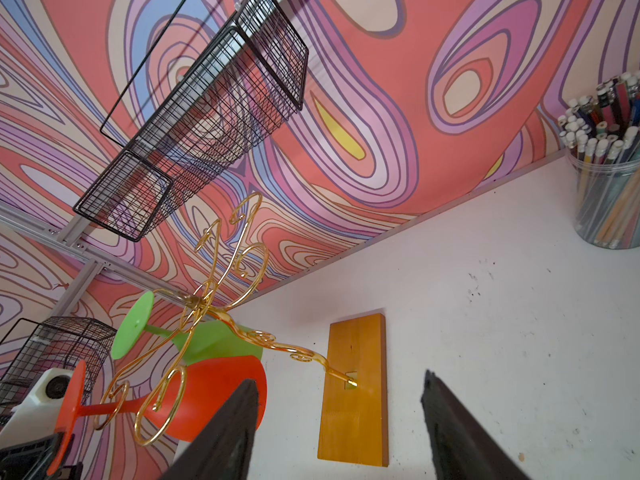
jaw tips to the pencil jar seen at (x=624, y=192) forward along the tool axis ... 215 millimeters
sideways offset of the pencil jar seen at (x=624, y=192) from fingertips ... right 315 millimeters
